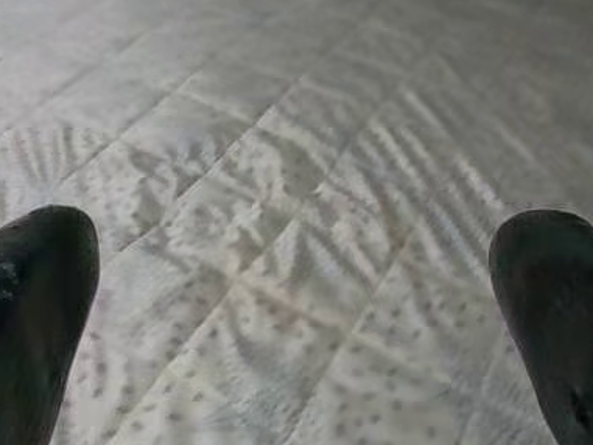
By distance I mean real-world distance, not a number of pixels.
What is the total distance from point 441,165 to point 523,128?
135mm

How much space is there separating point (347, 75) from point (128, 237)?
344 mm

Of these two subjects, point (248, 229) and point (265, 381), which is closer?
point (265, 381)

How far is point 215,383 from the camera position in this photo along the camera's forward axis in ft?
1.414

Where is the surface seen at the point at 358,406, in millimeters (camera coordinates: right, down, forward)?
(41, 124, 435)

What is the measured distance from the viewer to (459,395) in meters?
0.453

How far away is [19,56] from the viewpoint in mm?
662

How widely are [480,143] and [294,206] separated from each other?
0.230 m

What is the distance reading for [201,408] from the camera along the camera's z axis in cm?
41.7

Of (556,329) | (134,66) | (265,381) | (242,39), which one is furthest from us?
(242,39)

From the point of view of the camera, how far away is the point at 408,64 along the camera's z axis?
0.766 metres

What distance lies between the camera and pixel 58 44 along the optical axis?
2.260ft

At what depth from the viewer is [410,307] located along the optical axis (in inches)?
19.74

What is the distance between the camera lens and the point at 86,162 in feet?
1.846

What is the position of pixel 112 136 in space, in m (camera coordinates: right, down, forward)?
(-0.176, -0.082, 0.594)

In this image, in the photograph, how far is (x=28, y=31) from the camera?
0.698 meters

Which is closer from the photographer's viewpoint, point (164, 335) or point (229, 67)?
point (164, 335)

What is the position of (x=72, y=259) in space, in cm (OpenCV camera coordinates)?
(-3.3, 0.5, 9.2)

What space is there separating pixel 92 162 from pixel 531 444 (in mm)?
416

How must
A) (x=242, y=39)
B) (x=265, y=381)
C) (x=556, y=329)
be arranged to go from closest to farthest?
(x=556, y=329)
(x=265, y=381)
(x=242, y=39)

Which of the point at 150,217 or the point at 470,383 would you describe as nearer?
the point at 470,383

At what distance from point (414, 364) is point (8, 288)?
16.65 inches

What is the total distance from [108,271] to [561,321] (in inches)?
17.22
